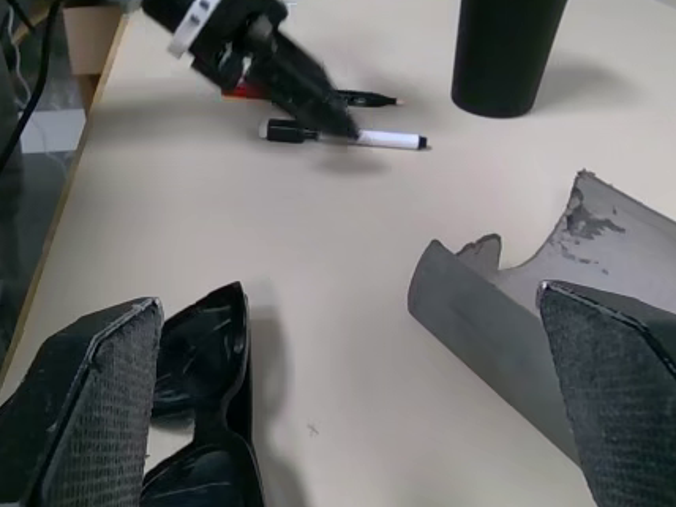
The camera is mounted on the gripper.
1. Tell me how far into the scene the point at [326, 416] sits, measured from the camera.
22.6 cm
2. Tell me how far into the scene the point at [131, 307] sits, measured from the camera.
8.6 cm
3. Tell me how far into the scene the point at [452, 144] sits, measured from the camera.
41.0 cm
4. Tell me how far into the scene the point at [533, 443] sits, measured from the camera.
22.1 cm
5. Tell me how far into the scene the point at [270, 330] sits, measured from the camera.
26.1 cm
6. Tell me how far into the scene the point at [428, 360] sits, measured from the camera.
25.1 cm
